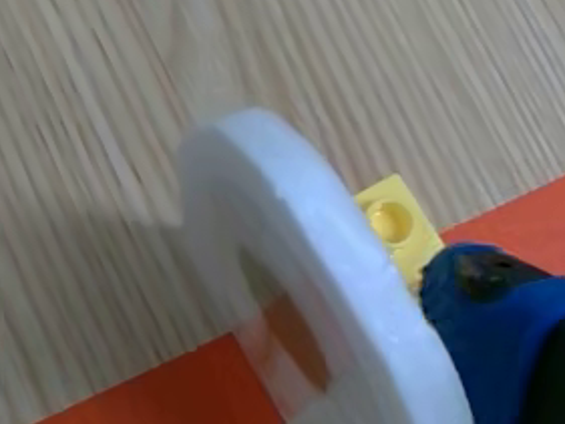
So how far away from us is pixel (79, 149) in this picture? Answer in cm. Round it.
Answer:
I'd say 16 centimeters.
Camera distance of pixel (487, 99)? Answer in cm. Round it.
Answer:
Looks like 17 centimeters.
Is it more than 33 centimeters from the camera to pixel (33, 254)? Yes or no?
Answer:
No
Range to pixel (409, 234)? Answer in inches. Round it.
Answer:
I'd say 6 inches.
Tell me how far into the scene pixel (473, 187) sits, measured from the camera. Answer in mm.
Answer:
I'd estimate 163 millimeters.
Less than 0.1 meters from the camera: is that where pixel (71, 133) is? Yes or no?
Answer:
No
